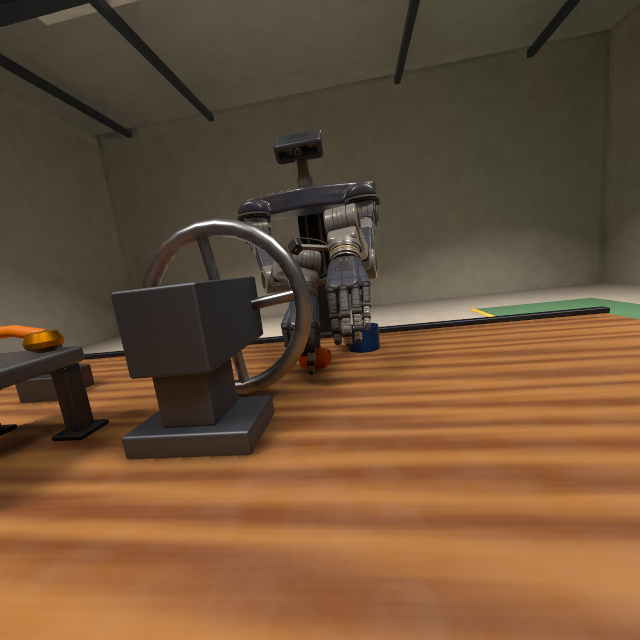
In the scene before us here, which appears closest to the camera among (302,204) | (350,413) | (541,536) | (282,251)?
(541,536)

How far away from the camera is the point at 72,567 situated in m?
0.22

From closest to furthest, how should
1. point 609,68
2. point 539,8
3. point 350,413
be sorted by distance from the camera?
point 350,413, point 539,8, point 609,68

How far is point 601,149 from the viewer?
6522mm

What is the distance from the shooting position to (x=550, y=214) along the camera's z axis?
22.510 ft

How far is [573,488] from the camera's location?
240mm

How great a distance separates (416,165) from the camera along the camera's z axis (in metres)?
7.01

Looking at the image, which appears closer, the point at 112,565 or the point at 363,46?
the point at 112,565

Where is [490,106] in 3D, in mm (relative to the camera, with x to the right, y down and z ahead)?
(3790, -4746, 6625)

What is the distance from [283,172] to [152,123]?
359.9cm

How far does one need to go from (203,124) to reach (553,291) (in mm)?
9070

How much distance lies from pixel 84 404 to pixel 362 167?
308.27 inches

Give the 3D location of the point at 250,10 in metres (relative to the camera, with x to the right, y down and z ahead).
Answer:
(-1.098, -4.891, 4.710)

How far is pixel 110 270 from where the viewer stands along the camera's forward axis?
7821 mm

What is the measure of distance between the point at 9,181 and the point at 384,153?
25.208ft

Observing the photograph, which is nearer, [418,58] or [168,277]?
[418,58]

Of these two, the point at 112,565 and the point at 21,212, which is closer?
the point at 112,565

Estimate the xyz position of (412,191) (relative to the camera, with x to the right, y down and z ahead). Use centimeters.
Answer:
(221.0, -307.0, 712.0)

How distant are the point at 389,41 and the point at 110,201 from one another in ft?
25.17

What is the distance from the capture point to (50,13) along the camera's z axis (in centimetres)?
368.2

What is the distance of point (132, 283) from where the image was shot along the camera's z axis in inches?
330.63

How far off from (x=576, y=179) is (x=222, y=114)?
8385 millimetres

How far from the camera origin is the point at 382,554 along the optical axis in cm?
20.5
